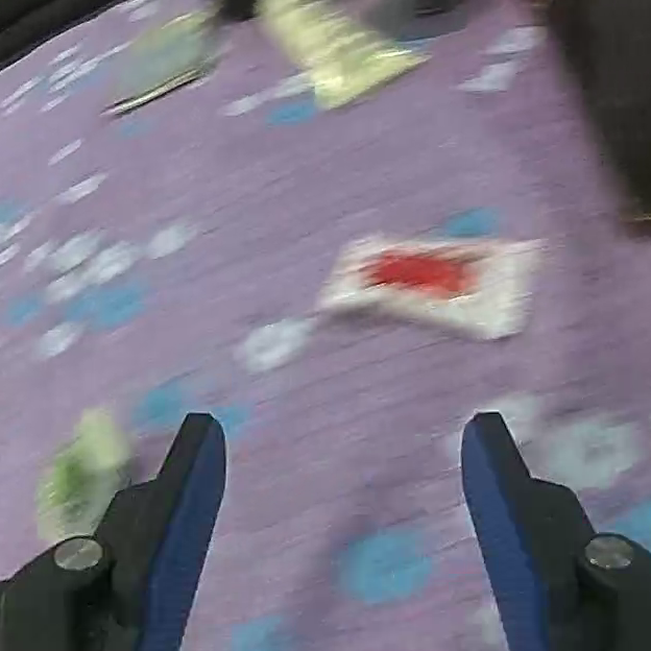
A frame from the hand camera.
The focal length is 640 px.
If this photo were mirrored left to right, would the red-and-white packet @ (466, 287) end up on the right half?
no

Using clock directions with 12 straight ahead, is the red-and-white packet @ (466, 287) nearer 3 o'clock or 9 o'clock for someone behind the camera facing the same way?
3 o'clock

